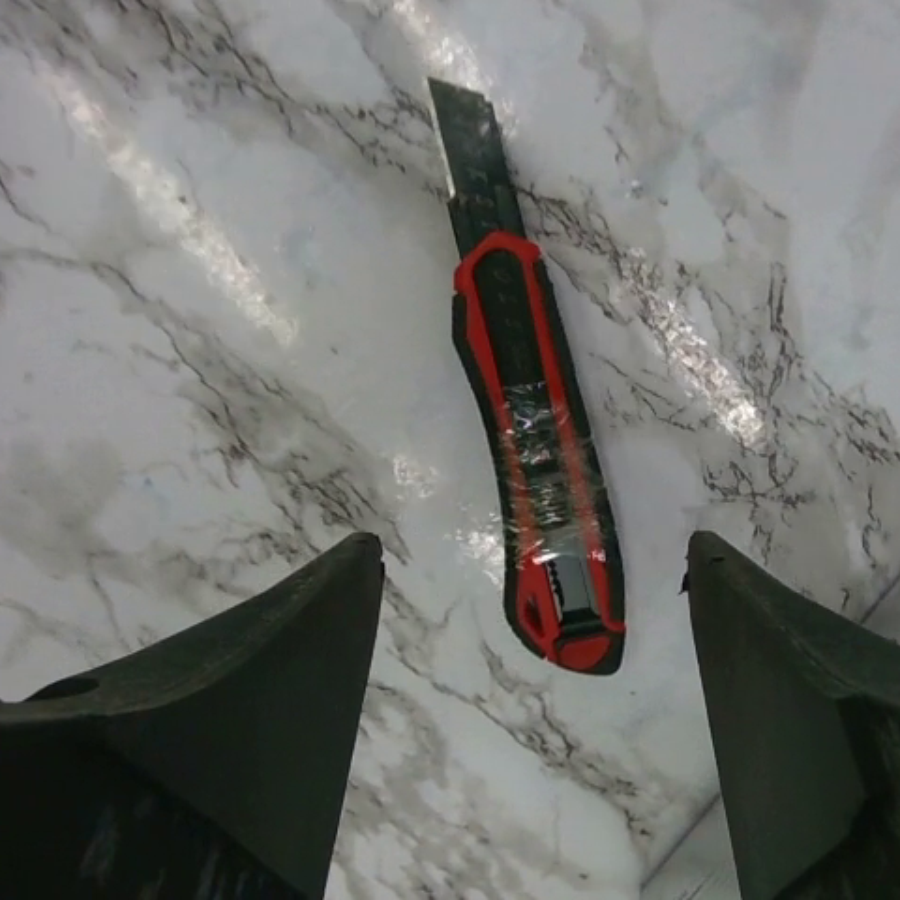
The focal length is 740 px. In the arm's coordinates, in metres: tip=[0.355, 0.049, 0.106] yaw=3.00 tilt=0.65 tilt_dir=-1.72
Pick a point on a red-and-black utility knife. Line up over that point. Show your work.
Red-and-black utility knife: at (563, 599)
Where the gripper would land: (540, 460)
Offset right in the picture ≈ 0.007 m
Offset up in the picture ≈ -0.047 m
Picture right, in the arm's axes = (cos(yaw), sin(yaw)) = (cos(3.00), sin(3.00)) = (-0.990, 0.141)
Picture up, in the arm's axes = (-sin(yaw), cos(yaw)) = (-0.141, -0.990)
Move = offset right × picture right + offset up × picture up = 0.007 × (-0.990, 0.141) + (-0.047) × (-0.141, -0.990) = (0.000, 0.048) m
New position = tip + move = (0.355, 0.049) + (0.000, 0.048) = (0.355, 0.097) m
Distance to move = √(0.000² + 0.048²) = 0.048 m
Lined up already (within 0.02 m)? 0.048 ≥ 0.02, so no
